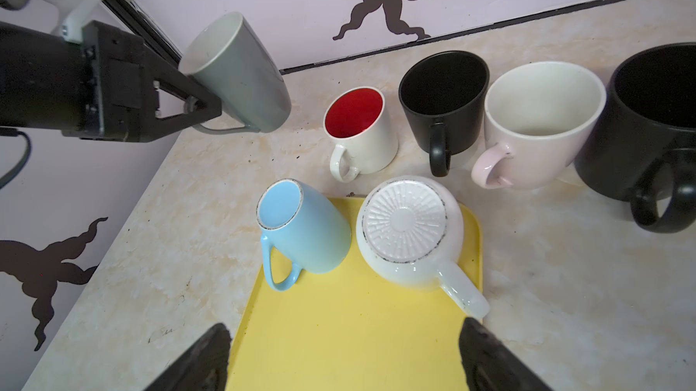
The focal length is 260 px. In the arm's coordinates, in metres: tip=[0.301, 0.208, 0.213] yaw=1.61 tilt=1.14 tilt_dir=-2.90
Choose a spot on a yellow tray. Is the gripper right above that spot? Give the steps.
Yellow tray: pixel (343, 388)
Going straight down, the gripper lands at: (427, 367)
Gap right in the image ≈ -0.084 m
Gap up in the image ≈ -0.014 m
Image right, in the arm's axes = (cos(yaw), sin(yaw)) = (cos(1.61), sin(1.61)) = (-0.039, 0.999)
Image up, in the arm's axes = (-sin(yaw), cos(yaw)) = (-0.999, -0.039)
Move = gap right * image right + gap up * image up = -0.084 * (-0.039, 0.999) + (-0.014) * (-0.999, -0.039) = (0.017, -0.083) m
Goal = tip + move = (0.301, 0.208) + (0.017, -0.083) = (0.318, 0.125) m
Distance to move = sqrt(0.017^2 + (-0.083)^2) = 0.085 m
Lined up (within 0.02 m)? 0.085 >= 0.02, so no
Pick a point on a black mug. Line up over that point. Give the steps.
Black mug: pixel (446, 97)
Going straight down, the gripper lands at: (427, 367)
Gap right in the image ≈ 0.082 m
Gap up in the image ≈ 0.255 m
Image right, in the arm's axes = (cos(yaw), sin(yaw)) = (cos(1.61), sin(1.61)) = (-0.039, 0.999)
Image up, in the arm's axes = (-sin(yaw), cos(yaw)) = (-0.999, -0.039)
Move = gap right * image right + gap up * image up = 0.082 * (-0.039, 0.999) + 0.255 * (-0.999, -0.039) = (-0.258, 0.072) m
Goal = tip + move = (0.301, 0.208) + (-0.258, 0.072) = (0.043, 0.280) m
Distance to move = sqrt((-0.258)^2 + 0.072^2) = 0.268 m
Lined up already (within 0.02 m)? 0.268 >= 0.02, so no
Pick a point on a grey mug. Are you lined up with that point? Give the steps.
Grey mug: pixel (238, 72)
Going straight down, the gripper lands at: (427, 367)
Gap right in the image ≈ -0.100 m
Gap up in the image ≈ 0.210 m
Image right, in the arm's axes = (cos(yaw), sin(yaw)) = (cos(1.61), sin(1.61)) = (-0.039, 0.999)
Image up, in the arm's axes = (-sin(yaw), cos(yaw)) = (-0.999, -0.039)
Move = gap right * image right + gap up * image up = -0.100 * (-0.039, 0.999) + 0.210 * (-0.999, -0.039) = (-0.206, -0.108) m
Goal = tip + move = (0.301, 0.208) + (-0.206, -0.108) = (0.095, 0.100) m
Distance to move = sqrt((-0.206)^2 + (-0.108)^2) = 0.233 m
Lined up (within 0.02 m)? 0.233 >= 0.02, so no
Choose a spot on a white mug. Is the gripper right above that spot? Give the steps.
White mug: pixel (404, 229)
Going straight down, the gripper lands at: (427, 367)
Gap right in the image ≈ 0.012 m (as if seen from straight overhead; perspective puts the point's pixel left of the landing spot)
Gap up in the image ≈ 0.088 m
Image right, in the arm's axes = (cos(yaw), sin(yaw)) = (cos(1.61), sin(1.61)) = (-0.039, 0.999)
Image up, in the arm's axes = (-sin(yaw), cos(yaw)) = (-0.999, -0.039)
Move = gap right * image right + gap up * image up = 0.012 * (-0.039, 0.999) + 0.088 * (-0.999, -0.039) = (-0.088, 0.009) m
Goal = tip + move = (0.301, 0.208) + (-0.088, 0.009) = (0.213, 0.217) m
Distance to move = sqrt((-0.088)^2 + 0.009^2) = 0.088 m
Lined up (within 0.02 m)? 0.088 >= 0.02, so no
